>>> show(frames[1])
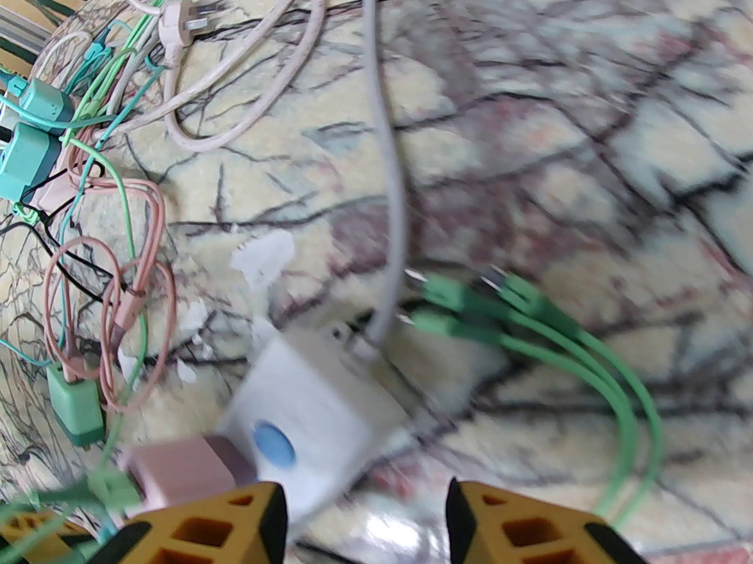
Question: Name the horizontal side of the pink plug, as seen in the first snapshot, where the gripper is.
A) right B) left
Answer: A) right

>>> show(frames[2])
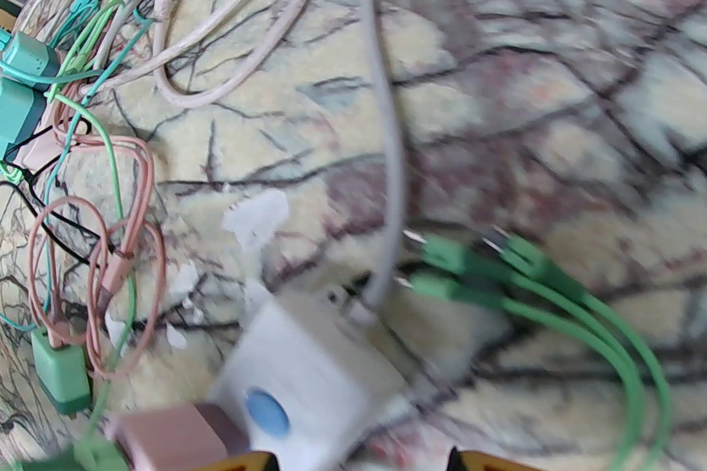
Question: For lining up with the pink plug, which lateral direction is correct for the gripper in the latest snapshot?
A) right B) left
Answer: B) left

